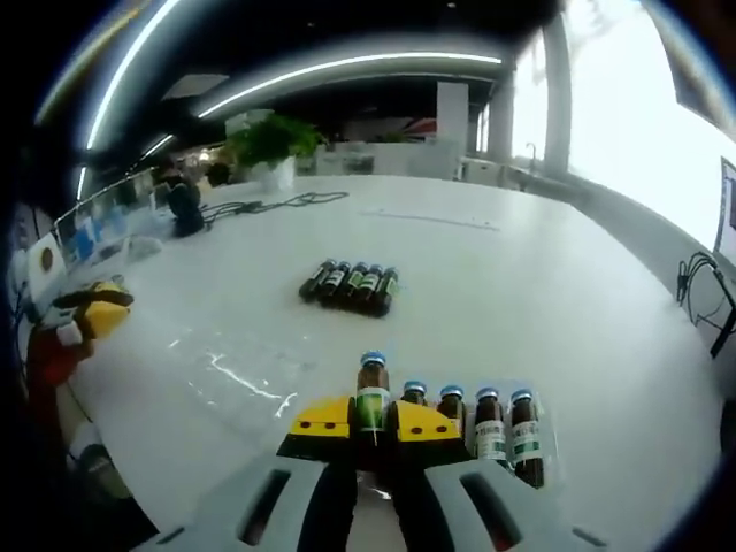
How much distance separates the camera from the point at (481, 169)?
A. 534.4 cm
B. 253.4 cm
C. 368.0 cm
B
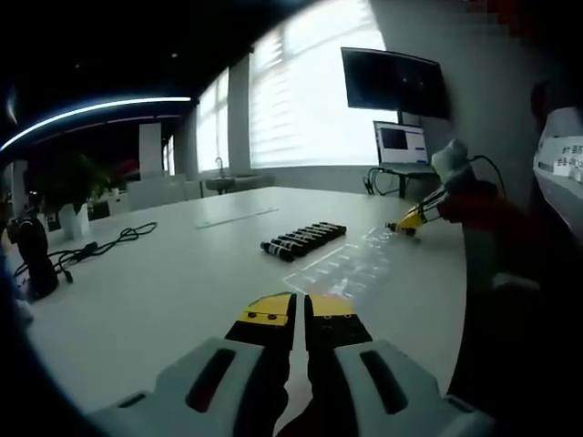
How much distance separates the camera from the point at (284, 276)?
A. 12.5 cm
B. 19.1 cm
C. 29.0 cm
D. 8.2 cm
C
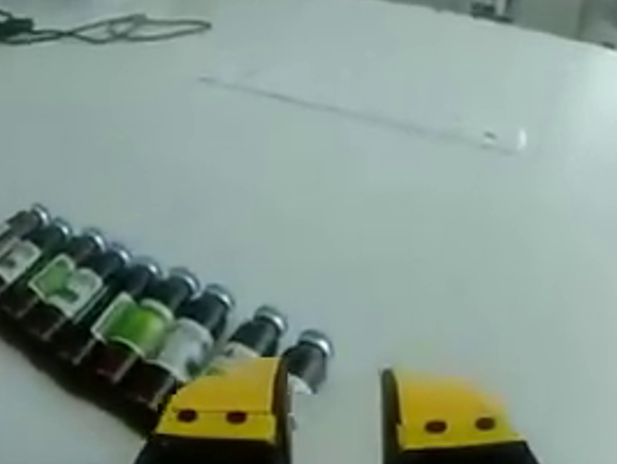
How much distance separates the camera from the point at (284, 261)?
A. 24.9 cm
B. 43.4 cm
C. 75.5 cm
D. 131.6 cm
A
